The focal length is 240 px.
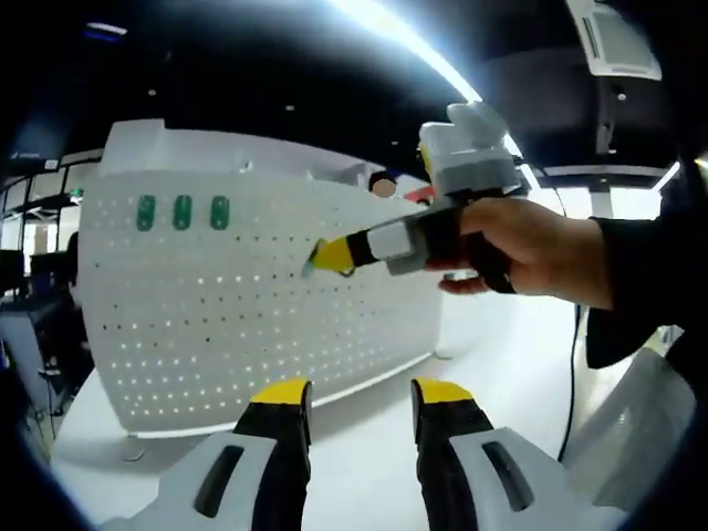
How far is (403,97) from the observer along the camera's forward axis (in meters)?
2.07

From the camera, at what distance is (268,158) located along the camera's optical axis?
249.7 cm

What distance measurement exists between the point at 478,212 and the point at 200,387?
36.9 centimetres

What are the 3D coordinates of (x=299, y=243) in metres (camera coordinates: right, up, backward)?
(-0.085, 0.039, -0.329)

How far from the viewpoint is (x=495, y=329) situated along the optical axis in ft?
2.34

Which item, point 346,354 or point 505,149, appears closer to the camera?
point 505,149

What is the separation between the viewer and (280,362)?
31.7 cm

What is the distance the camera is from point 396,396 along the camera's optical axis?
15.27 inches

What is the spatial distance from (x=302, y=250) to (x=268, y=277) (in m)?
0.06

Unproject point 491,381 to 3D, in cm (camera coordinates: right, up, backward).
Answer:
(27.7, -22.9, -39.4)

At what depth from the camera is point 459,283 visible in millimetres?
211

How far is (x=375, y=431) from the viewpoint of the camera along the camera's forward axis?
291mm

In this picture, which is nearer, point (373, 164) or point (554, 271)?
point (554, 271)

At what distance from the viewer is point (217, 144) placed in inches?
83.06

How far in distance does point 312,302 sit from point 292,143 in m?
2.98

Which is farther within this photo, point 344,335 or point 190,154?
point 190,154

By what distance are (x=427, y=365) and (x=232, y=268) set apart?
458 mm
